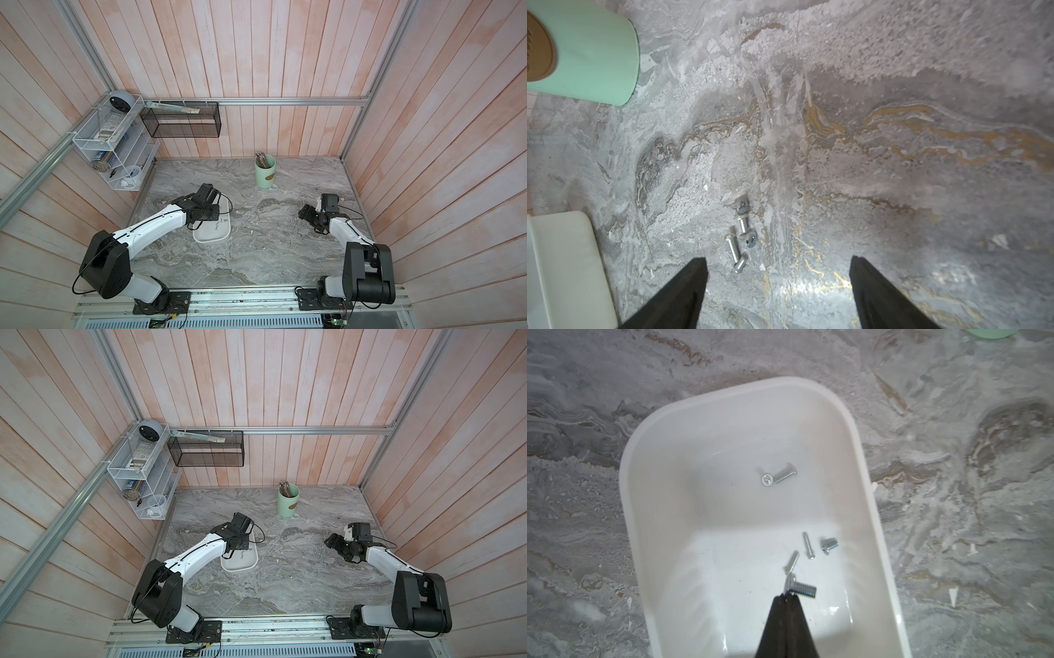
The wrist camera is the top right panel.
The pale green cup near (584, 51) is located 0.267 meters from the end effector's fingertips.
